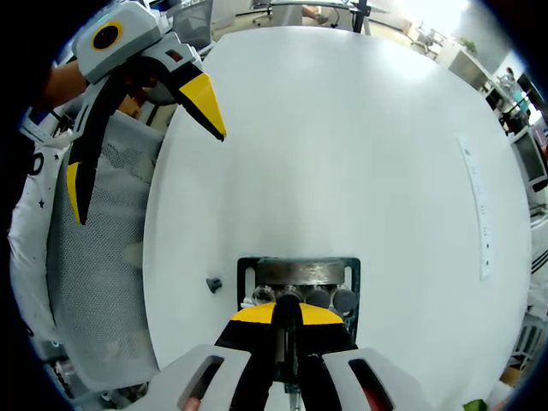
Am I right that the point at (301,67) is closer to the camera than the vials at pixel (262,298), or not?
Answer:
no
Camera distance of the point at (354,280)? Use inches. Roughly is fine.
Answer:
7
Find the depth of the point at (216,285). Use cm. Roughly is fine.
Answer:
19
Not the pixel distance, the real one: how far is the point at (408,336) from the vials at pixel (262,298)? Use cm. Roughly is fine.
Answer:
22
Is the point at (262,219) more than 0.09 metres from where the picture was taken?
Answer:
yes
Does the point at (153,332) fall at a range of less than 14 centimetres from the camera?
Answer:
no
